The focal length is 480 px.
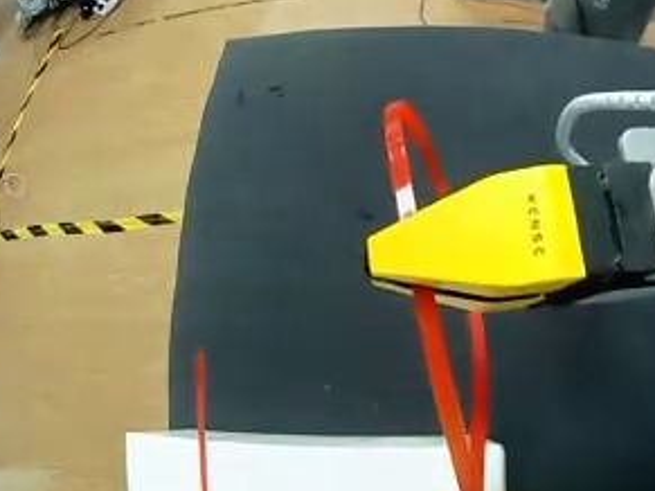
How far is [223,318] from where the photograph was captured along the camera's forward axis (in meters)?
0.454

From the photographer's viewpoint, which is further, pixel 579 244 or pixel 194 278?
pixel 194 278

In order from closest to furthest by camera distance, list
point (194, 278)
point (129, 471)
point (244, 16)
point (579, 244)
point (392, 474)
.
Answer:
point (579, 244)
point (392, 474)
point (129, 471)
point (194, 278)
point (244, 16)

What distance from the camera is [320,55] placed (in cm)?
54.6

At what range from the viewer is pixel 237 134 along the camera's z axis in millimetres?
525

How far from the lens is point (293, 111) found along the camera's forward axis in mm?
522

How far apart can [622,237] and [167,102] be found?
1.699 meters

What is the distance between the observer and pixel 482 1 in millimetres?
1511

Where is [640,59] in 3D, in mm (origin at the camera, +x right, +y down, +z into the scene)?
(377, -255, 483)

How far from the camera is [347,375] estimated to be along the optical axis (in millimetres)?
415

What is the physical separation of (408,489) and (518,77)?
0.448m

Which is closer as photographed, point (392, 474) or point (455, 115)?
point (392, 474)

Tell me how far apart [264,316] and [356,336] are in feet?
0.298

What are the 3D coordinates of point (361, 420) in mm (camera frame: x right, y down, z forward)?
(25, 152, 400)

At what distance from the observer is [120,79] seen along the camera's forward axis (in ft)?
5.511

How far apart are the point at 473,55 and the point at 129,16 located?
6.159 ft

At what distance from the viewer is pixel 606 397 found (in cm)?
36.4
